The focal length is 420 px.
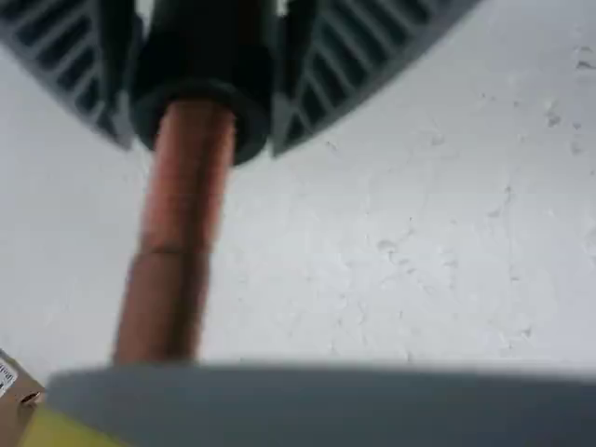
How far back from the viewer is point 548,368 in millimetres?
258

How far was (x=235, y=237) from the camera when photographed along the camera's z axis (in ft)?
0.993

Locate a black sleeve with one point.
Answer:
(200, 65)
